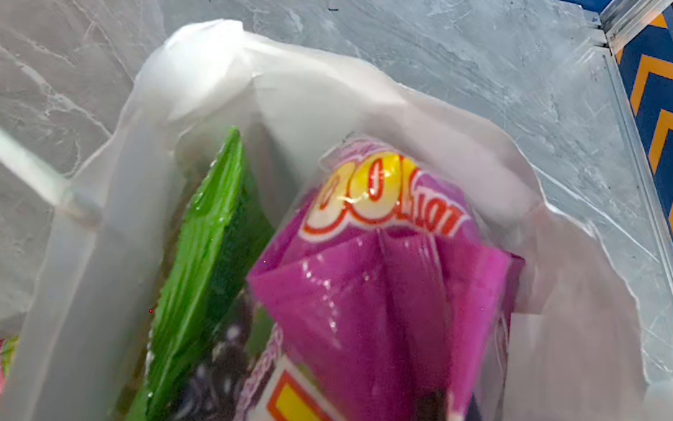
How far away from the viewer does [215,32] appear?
15.1cm

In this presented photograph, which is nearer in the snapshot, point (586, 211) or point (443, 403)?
point (443, 403)

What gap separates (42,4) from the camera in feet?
1.40

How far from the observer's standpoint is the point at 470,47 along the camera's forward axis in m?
0.51

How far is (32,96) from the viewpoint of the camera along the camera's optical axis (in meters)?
0.40

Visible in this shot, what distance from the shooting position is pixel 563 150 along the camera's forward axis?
0.49m

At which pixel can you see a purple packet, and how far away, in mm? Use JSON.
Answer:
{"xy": [373, 301], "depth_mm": 102}

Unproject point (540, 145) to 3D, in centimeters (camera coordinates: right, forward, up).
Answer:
(22.0, 48.4, 6.4)

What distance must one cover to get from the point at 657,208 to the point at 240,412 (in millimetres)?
593

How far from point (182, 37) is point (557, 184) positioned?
1.395 feet

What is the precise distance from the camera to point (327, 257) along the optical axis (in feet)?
0.33

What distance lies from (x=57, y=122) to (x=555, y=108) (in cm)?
45.7

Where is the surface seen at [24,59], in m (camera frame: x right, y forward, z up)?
(-0.222, 0.409, 0.108)

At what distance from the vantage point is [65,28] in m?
0.42

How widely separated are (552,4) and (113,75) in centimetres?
49.2

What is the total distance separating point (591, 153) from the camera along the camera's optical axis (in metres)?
0.49

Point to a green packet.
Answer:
[208, 273]

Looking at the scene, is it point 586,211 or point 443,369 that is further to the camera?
point 586,211
